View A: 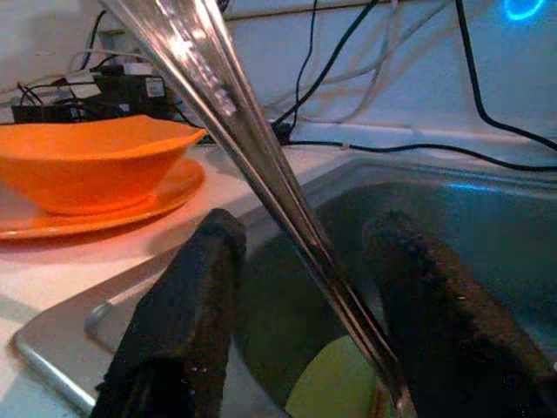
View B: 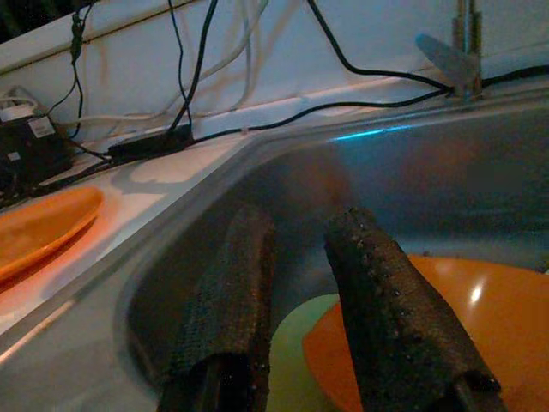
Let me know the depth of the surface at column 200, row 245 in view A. around 0.079 meters
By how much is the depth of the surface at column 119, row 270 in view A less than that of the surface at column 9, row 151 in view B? 0.374 meters
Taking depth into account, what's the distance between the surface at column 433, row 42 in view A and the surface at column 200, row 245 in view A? around 0.472 meters
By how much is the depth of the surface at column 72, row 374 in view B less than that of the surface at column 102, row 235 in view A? 0.119 meters
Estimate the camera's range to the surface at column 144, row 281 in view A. around 0.192 meters
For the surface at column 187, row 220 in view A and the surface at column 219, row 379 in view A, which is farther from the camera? the surface at column 187, row 220 in view A
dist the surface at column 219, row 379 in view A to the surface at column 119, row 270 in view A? around 0.172 meters
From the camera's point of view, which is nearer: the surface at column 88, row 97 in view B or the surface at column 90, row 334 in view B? the surface at column 90, row 334 in view B
